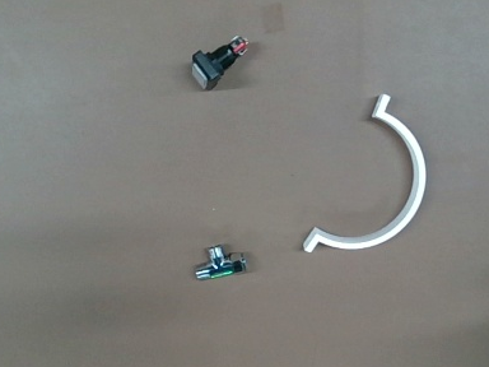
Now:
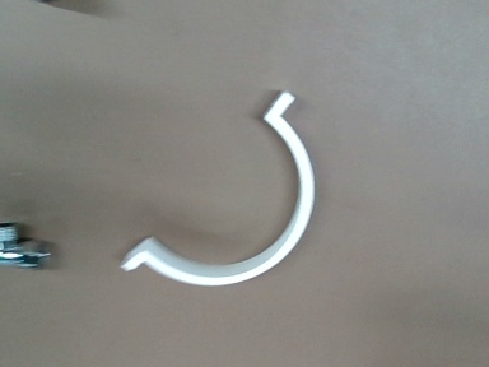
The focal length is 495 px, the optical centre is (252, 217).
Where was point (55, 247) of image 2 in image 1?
[250, 254]
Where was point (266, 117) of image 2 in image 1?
[375, 115]
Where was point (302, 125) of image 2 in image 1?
[401, 114]
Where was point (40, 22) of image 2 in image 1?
[209, 103]
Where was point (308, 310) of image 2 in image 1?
[446, 249]
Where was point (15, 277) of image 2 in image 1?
[230, 283]
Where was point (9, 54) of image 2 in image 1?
[194, 130]
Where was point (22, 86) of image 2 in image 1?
[206, 148]
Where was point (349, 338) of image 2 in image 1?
[485, 263]
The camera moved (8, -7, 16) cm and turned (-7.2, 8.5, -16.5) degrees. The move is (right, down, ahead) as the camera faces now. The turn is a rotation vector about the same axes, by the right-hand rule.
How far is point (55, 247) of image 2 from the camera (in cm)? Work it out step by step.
Same point in image 1: (250, 254)
Lens distortion: small
Without the rotation = (250, 254) rotated by (7.2, -8.5, 16.5) degrees = (175, 180)
Parallax in x = 175 - 55 = 120 px
Pixels from centre = 175 - 252 = -77 px
Depth = (focal length * move right - pixels from centre * move ahead) / parallax = (495 * 8 - (-77) * 16) / 120 = (3960 - (-1232)) / 120 = 5192 / 120 = 43.3 cm
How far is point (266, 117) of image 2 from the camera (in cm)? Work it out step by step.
Same point in image 1: (375, 115)
Lens distortion: small
Without the rotation = (375, 115) rotated by (7.2, -8.5, 16.5) degrees = (335, 82)
Parallax in x = 335 - 266 = 69 px
Pixels from centre = 335 - 252 = 83 px
Depth = (focal length * move right - pixels from centre * move ahead) / parallax = (495 * 8 - 83 * 16) / 69 = (3960 - 1328) / 69 = 2632 / 69 = 38.1 cm
